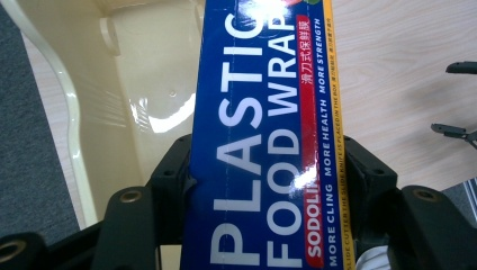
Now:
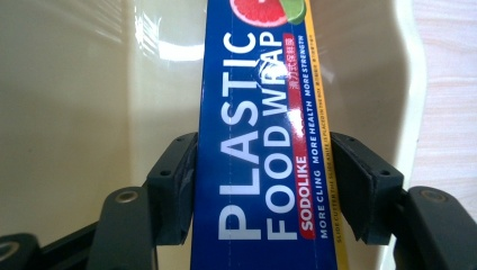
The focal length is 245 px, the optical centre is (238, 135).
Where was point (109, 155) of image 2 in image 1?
hidden
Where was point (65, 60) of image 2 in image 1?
[107, 145]
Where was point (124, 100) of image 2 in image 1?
[136, 162]
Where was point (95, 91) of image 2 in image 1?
[121, 158]
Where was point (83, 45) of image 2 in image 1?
[112, 136]
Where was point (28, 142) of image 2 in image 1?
[102, 182]
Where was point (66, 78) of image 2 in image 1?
[109, 153]
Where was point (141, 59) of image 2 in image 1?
[140, 135]
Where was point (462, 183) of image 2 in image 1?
[384, 153]
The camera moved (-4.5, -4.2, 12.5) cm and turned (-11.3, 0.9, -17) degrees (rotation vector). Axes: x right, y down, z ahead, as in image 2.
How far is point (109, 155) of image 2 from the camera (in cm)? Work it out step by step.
In image 1: hidden, so can't triangulate
Depth by eye ≈ 18.1 cm
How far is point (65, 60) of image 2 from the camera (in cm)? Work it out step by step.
In image 1: (107, 145)
Lens distortion: small
Without the rotation = (107, 145) rotated by (11.3, -0.9, 17) degrees = (109, 56)
Shift in x = 109 − 65 = 44 px
Pixels from centre = 109 − 238 = -129 px
Depth = (focal length × move right − pixels from centre × move ahead) / shift = (245 × (-4.5) − (-129) × 12.5) / 44 = (-1102.5 − (-1612.5)) / 44 = 510 / 44 = 11.6 cm
